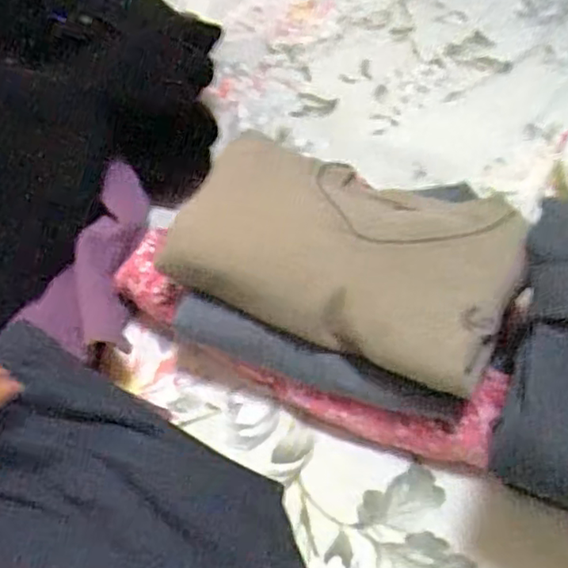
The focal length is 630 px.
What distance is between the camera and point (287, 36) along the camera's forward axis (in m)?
1.053

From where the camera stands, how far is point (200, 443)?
0.631 meters

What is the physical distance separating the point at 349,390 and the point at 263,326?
0.104 m

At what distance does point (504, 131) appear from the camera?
3.017ft

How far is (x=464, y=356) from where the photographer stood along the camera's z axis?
546 mm

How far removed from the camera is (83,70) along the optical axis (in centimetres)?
89.4

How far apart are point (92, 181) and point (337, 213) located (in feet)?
1.520

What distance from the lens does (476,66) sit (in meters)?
1.009

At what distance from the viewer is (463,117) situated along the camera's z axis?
0.936m

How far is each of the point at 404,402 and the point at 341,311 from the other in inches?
3.97

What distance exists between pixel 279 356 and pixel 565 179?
473mm

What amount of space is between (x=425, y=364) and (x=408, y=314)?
0.046m

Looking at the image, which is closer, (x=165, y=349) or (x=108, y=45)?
(x=165, y=349)

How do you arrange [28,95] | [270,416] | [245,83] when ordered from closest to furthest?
[270,416], [28,95], [245,83]

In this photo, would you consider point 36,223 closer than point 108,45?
No

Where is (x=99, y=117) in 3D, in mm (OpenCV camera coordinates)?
(-262, -236, 897)

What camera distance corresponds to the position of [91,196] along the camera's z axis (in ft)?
3.154

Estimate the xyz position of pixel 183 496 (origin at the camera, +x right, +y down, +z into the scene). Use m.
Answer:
(-0.093, 0.196, 0.586)

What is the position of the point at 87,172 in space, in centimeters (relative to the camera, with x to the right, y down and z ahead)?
(-28.9, -16.4, 93.1)

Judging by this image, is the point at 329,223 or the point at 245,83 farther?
the point at 245,83

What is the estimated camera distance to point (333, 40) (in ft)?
3.414

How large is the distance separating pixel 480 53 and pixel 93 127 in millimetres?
621

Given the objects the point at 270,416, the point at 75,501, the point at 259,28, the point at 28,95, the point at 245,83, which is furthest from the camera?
the point at 259,28
